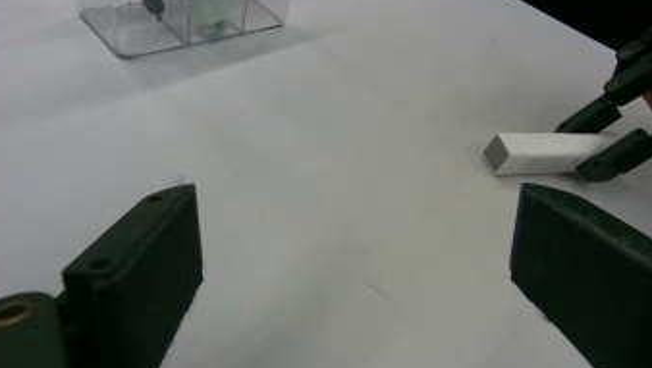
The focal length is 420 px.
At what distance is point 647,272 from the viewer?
65mm

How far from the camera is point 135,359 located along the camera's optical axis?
2.69 inches

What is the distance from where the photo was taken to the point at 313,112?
0.821 ft

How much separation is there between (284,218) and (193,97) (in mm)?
94

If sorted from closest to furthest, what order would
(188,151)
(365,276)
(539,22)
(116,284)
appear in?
1. (116,284)
2. (365,276)
3. (188,151)
4. (539,22)

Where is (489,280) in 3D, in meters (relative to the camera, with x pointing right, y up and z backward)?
(0.077, -0.045, -0.197)

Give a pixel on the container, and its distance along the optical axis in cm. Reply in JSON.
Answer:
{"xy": [253, 12], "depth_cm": 28.0}

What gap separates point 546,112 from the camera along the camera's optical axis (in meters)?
0.328

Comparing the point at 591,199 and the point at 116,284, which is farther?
the point at 591,199

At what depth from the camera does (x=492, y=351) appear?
6.79 inches

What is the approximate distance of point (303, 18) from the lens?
1.085 ft

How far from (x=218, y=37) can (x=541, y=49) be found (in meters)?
0.322

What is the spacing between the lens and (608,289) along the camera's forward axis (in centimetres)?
7.2

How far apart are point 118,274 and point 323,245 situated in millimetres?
128

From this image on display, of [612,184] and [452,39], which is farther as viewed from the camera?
[452,39]

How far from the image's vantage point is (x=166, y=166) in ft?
0.634

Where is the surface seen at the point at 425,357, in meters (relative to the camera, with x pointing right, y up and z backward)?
(0.038, -0.067, -0.163)

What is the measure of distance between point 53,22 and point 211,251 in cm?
18.5

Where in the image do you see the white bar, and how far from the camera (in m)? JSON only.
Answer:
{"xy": [539, 151], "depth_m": 0.247}
